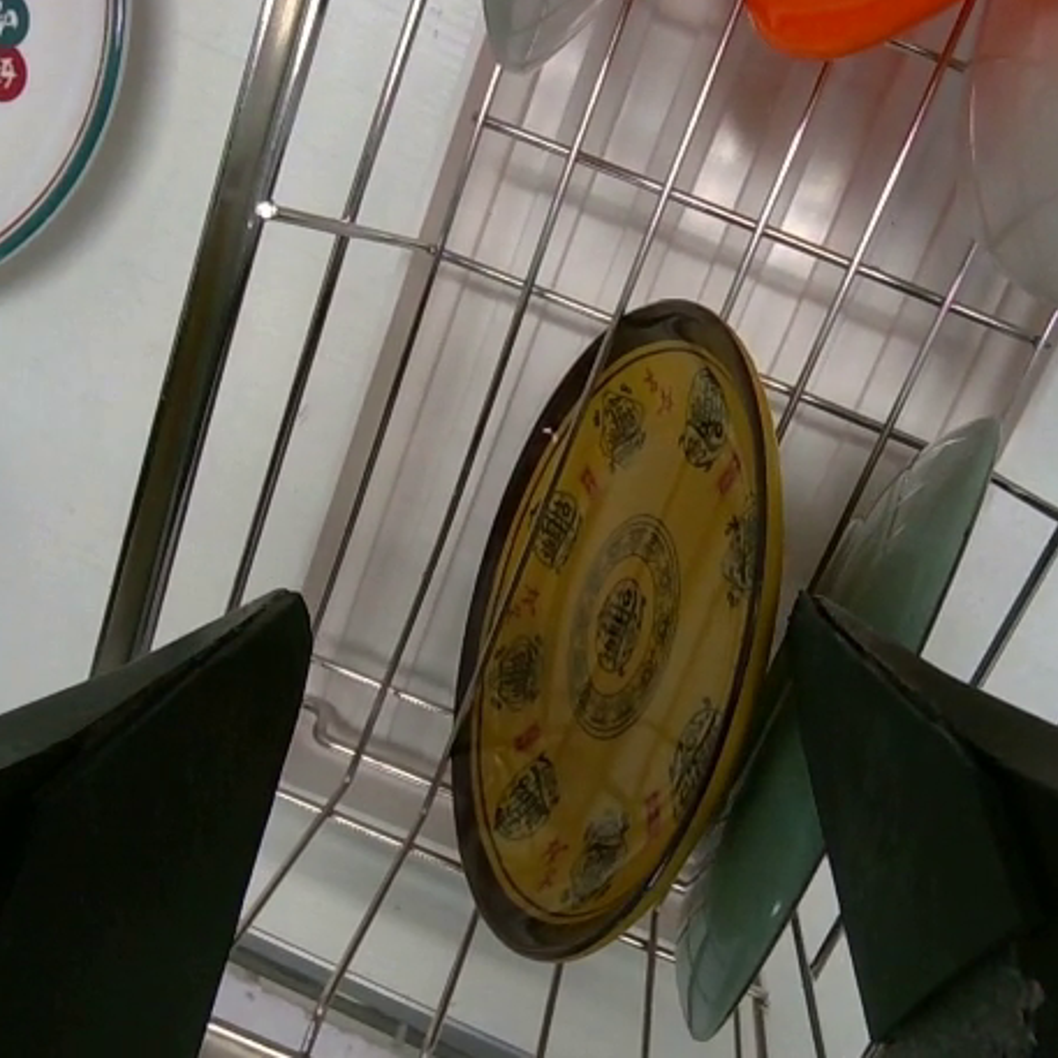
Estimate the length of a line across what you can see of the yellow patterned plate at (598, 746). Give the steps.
True size ~ 14.3 cm
Edge pixels: (541, 956), (697, 306)
Size in the image = sqrt((697 - 541)**2 + (956 - 306)**2) = 668 px
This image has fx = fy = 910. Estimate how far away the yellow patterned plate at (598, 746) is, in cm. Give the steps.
Depth = focal length * true size / size in the image = 910 * 14.3 / 668 = 19.5 cm
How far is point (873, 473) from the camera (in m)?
0.281
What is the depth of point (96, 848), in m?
0.085
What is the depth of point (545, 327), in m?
0.283
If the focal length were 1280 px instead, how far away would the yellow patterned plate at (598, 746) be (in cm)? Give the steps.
Depth = focal length * true size / size in the image = 1280 * 14.3 / 668 = 27.4 cm
